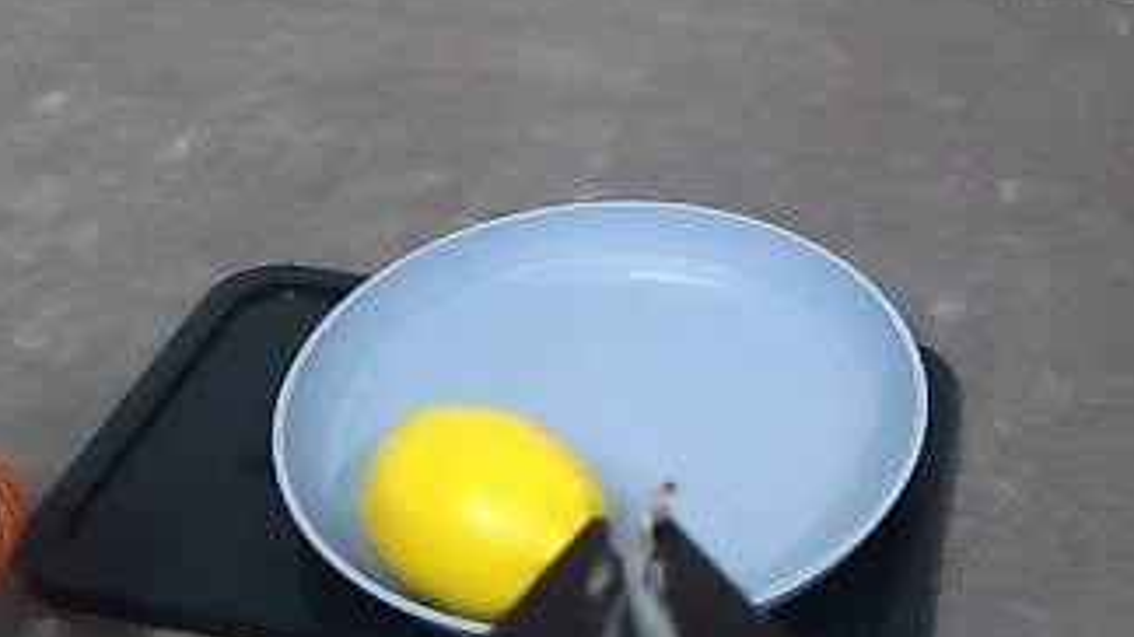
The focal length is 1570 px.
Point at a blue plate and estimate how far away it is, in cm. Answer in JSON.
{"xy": [691, 344], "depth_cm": 52.3}
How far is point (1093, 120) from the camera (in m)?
0.656
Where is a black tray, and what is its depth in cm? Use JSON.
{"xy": [162, 530], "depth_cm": 47.6}
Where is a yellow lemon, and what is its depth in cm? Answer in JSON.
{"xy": [474, 495], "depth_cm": 41.2}
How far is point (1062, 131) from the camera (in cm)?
65.2
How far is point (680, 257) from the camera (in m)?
0.546
